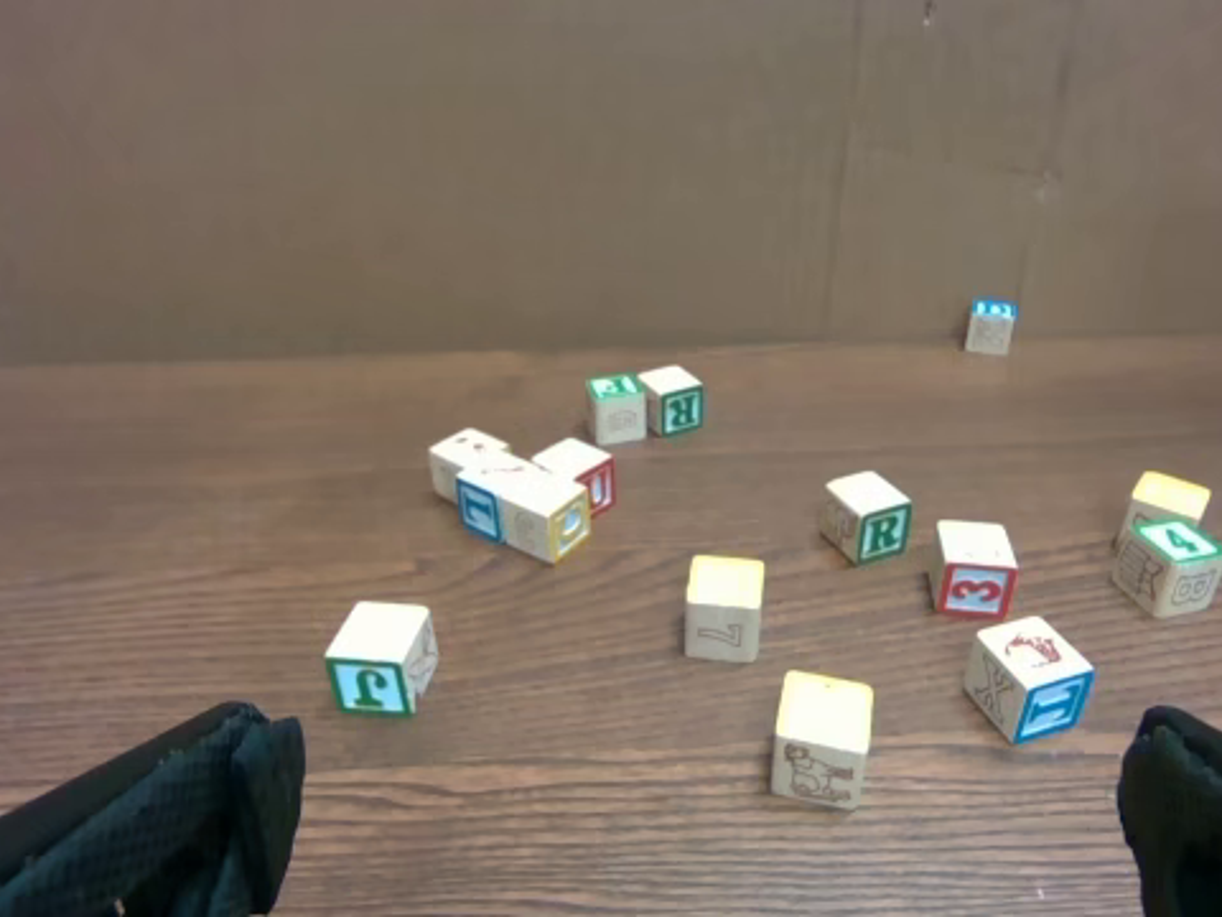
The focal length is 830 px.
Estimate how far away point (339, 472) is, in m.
0.47
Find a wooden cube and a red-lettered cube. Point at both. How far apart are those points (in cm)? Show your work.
Wooden cube: pixel (385, 650), depth ≈ 30.1 cm
Red-lettered cube: pixel (571, 459), depth ≈ 41.9 cm
Offset across the image ≈ 8.7 cm
Depth offset = 41.9 − 30.1 = 11.8 cm
Straight-line distance = √(offset across the image² + depth offset²) = √(8.7² + 11.8²) = 14.7 cm
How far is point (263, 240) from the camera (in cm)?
59.6
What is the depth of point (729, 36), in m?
0.53
